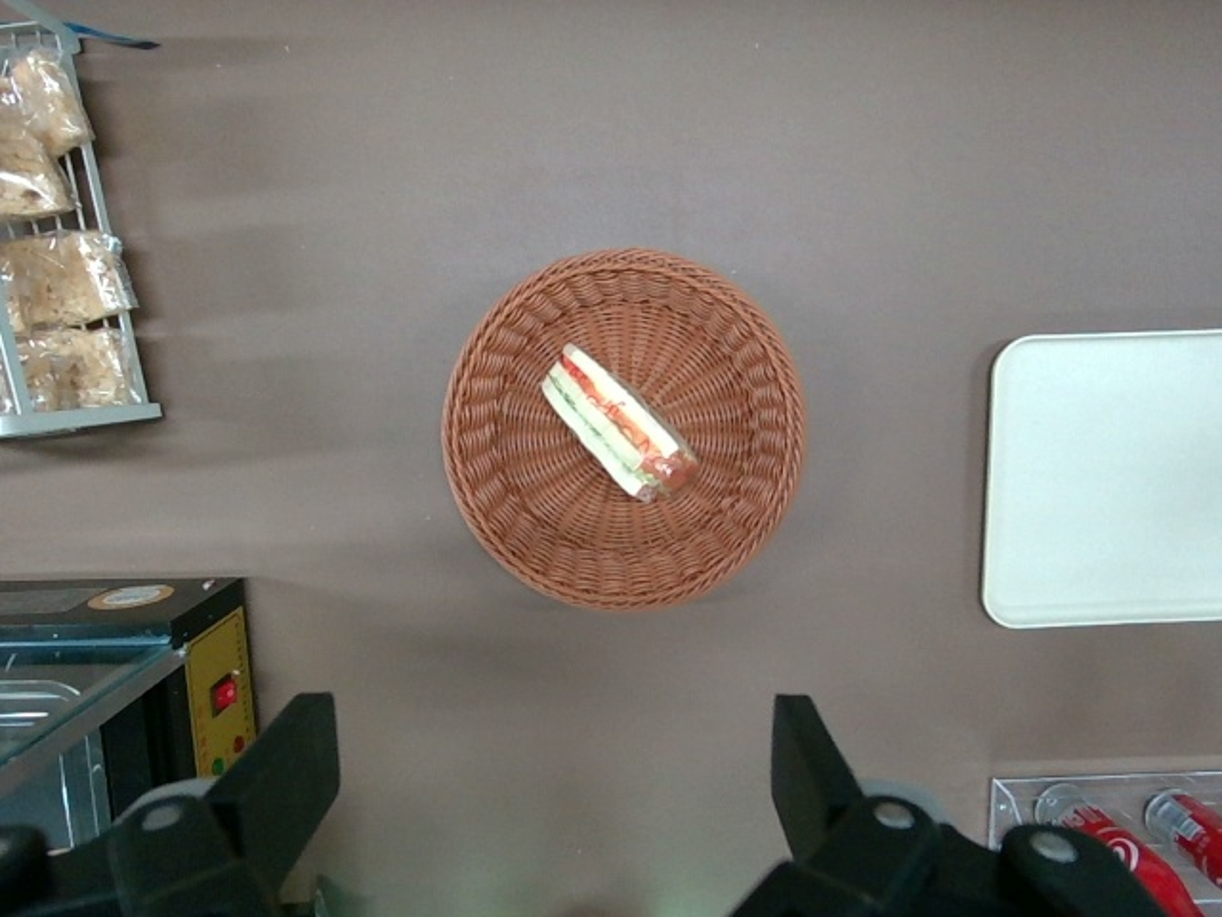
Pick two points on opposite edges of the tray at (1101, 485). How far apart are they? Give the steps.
True size ≈ 25.5 cm
Edges: (1101, 335), (1101, 623)
Size in pixels = 623 − 335 = 288 px
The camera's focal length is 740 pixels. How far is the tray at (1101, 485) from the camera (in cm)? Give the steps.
Distance = focal length × true size / size in pixels = 740 × 25.5 / 288 = 65.5 cm
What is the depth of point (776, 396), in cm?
57.4
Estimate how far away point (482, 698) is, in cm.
66.0
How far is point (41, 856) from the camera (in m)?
0.10
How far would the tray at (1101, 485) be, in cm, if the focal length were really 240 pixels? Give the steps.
Distance = focal length × true size / size in pixels = 240 × 25.5 / 288 = 21.2 cm
